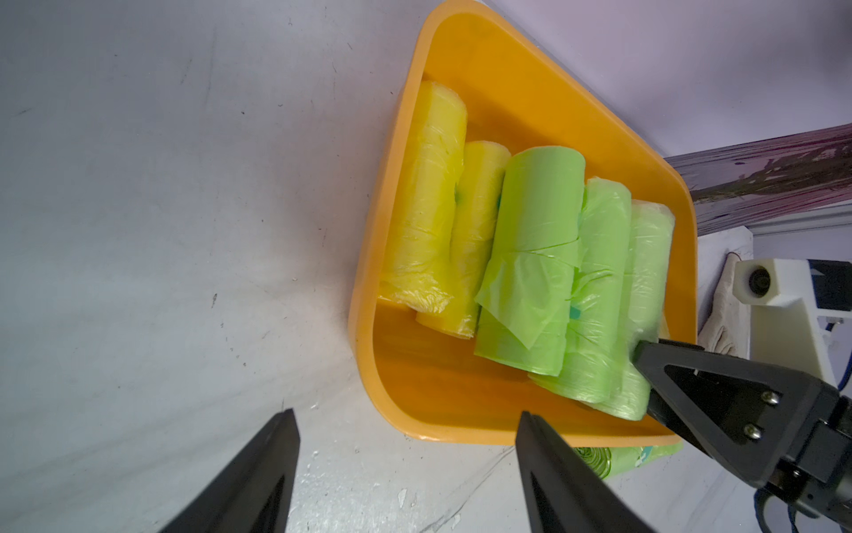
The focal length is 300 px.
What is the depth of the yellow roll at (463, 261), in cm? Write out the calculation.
Physical size ≈ 13.0 cm
Opposite edges: (443, 332), (497, 143)
Size in pixels = √((497 − 443)² + (332 − 143)²) = 197 px
Depth = focal length × physical size / size in pixels = 300 × 13.0 / 197 = 19.8 cm
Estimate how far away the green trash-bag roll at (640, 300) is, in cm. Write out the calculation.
Physical size ≈ 14.7 cm
Opposite edges: (615, 416), (661, 205)
Size in pixels = √((661 − 615)² + (416 − 205)²) = 216 px
Depth = focal length × physical size / size in pixels = 300 × 14.7 / 216 = 20.4 cm
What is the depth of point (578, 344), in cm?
18.1
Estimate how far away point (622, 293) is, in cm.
21.1
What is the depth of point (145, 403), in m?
0.151
